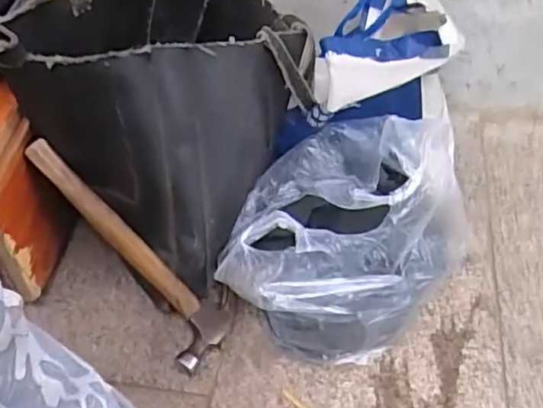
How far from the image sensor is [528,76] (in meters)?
0.859

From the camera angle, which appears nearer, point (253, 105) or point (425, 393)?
point (425, 393)

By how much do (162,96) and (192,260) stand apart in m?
0.184

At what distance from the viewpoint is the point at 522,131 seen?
34.35 inches

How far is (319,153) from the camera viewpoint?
692mm

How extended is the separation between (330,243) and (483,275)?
9.36 inches

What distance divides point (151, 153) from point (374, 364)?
0.318 meters

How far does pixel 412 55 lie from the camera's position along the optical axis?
2.097ft

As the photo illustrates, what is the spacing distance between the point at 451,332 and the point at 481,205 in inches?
8.27

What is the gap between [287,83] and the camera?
0.717 metres

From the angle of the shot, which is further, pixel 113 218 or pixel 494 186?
pixel 494 186

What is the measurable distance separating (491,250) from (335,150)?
0.779 feet

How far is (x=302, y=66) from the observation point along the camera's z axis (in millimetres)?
779

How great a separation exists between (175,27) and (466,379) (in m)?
0.550

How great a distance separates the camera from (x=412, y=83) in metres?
0.641

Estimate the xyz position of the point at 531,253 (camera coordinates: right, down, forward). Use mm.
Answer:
(323, 61, 718)

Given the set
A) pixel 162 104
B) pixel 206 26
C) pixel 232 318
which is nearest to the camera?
pixel 162 104

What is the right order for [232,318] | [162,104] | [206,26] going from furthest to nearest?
[206,26] → [232,318] → [162,104]

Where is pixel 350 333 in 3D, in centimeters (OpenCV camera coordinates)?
(7.8, 12.8, 58.2)

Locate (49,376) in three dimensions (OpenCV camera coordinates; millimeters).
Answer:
(-92, 71, 252)

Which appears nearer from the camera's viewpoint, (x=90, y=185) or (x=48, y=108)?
(x=48, y=108)

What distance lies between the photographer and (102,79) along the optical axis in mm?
555

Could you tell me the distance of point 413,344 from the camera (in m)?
0.638
